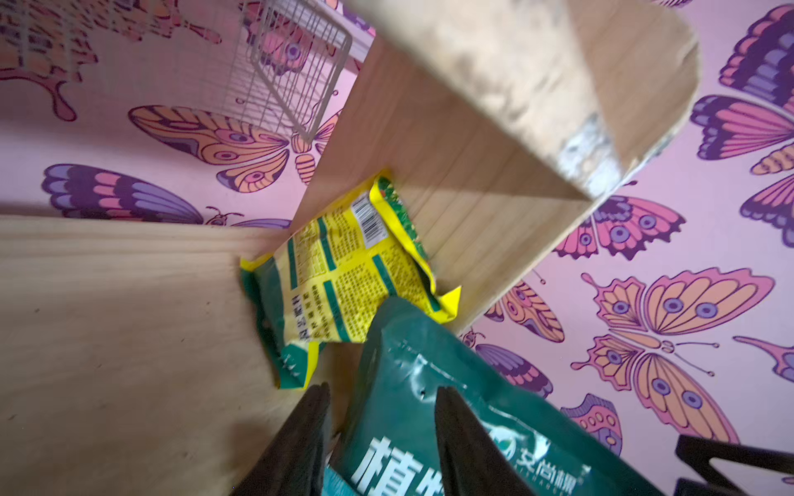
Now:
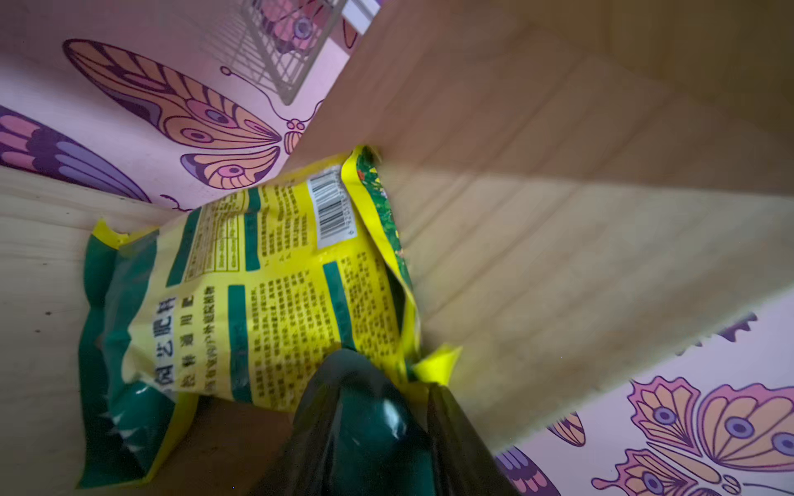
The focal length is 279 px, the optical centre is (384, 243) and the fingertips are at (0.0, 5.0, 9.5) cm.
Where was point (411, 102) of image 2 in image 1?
[391, 137]
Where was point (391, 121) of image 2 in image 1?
[382, 151]
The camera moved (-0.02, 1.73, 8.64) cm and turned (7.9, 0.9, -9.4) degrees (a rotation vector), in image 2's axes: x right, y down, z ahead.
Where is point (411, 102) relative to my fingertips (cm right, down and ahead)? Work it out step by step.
Match in image 1: (391, 137)
Lens distortion: small
Corrected for the turn = (391, 137) rotated by (-7.9, -0.9, 9.4) degrees = (400, 181)
Disparity in y = 181 - 102 = 79 px
Pixels from centre = 181 - 243 = -62 px
Depth = (focal length × move down - pixels from centre × move ahead) / disparity = (279 × 1.73 - (-62) × 8.64) / 79 = (482.67 - (-535.68)) / 79 = 1018.35 / 79 = 12.9 cm
Right of the camera ≈ 1.3 cm
Down from the camera ≈ -6.1 cm
Offset = (right, down, depth) - fingertips = (1.3, -6.1, 12.9) - (0.0, 5.0, 9.5) = (1.3, -11.1, 3.4) cm
Would closing now pinch that exact spot? no
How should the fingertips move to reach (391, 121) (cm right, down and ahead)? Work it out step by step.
Match in image 1: (382, 151)
Lens distortion: small
Corrected for the turn = (382, 151) rotated by (-7.9, -0.9, 9.4) degrees = (389, 192)
Disparity in y = 192 - 121 = 71 px
Pixels from centre = 192 - 243 = -51 px
Depth = (focal length × move down - pixels from centre × move ahead) / disparity = (279 × 1.73 - (-51) × 8.64) / 71 = (482.67 - (-440.64)) / 71 = 923.31 / 71 = 13.0 cm
Right of the camera ≈ 0.3 cm
Down from the camera ≈ -5.3 cm
Offset = (right, down, depth) - fingertips = (0.3, -5.3, 13.0) - (0.0, 5.0, 9.5) = (0.3, -10.3, 3.5) cm
Would closing now pinch that exact spot? no
